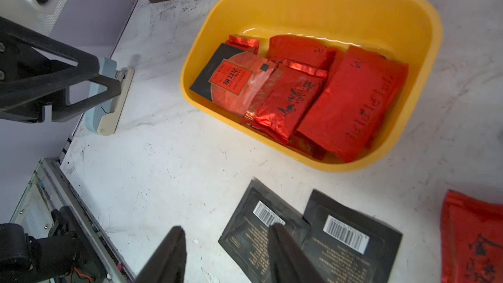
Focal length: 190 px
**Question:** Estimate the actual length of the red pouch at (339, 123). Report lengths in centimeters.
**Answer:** 9.8 centimeters.

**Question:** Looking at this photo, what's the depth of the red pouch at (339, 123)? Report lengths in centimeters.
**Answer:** 18.0 centimeters.

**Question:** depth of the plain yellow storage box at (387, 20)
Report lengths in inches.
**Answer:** 7.4 inches.

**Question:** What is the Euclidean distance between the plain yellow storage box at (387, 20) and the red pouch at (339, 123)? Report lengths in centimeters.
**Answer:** 10.7 centimeters.

